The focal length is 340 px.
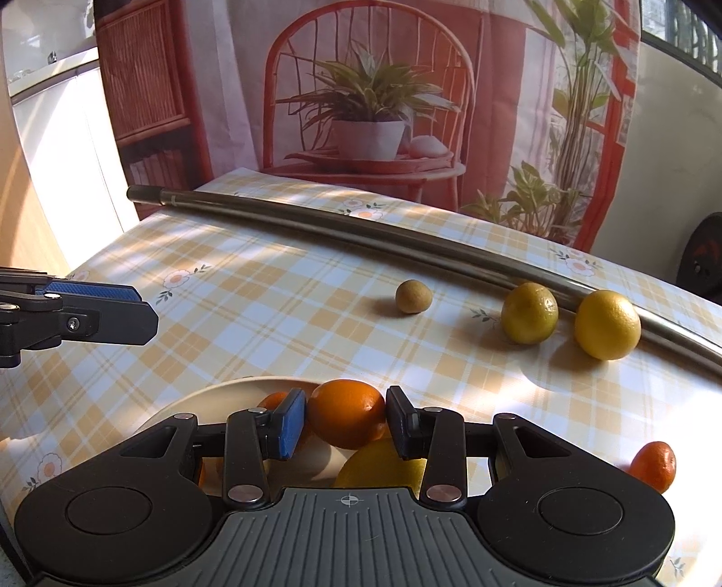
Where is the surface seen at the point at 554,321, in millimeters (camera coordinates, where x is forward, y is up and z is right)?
(220, -5, 158)

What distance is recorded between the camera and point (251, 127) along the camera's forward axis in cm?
55.7

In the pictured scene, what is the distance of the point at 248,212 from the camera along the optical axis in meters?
0.384

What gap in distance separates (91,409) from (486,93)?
0.784m

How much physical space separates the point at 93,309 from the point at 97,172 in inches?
47.98

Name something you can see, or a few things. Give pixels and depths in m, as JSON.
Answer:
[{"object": "kiwi", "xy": [414, 295], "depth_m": 0.257}, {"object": "metal pole", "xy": [316, 225], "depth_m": 0.348}, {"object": "bowl", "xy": [212, 395], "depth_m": 0.189}, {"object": "orange", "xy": [348, 413], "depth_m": 0.130}]

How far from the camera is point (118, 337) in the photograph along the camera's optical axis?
0.117m

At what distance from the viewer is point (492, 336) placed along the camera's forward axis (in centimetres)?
24.9

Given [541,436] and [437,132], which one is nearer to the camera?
[541,436]

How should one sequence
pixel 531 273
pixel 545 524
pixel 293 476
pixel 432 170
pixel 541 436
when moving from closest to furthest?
pixel 545 524 → pixel 541 436 → pixel 293 476 → pixel 531 273 → pixel 432 170

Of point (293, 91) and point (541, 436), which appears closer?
point (541, 436)

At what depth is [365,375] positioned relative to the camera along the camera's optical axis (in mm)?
230

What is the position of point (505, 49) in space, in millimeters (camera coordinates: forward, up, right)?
(455, 527, 314)

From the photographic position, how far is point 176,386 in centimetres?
22.2

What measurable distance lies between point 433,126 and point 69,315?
0.673 m

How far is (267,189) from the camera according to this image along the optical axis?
479mm

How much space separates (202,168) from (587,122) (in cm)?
87.9

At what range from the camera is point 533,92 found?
20.43 inches
